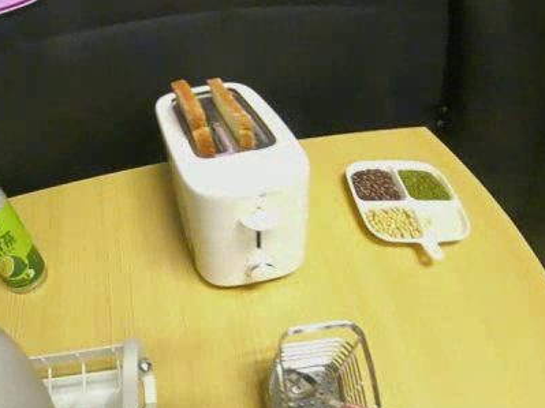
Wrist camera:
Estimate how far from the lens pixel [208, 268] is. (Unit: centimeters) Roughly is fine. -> approx. 47 cm
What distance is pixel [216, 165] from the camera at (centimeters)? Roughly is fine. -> approx. 41 cm
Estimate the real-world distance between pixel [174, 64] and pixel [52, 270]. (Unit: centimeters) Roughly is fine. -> approx. 40 cm
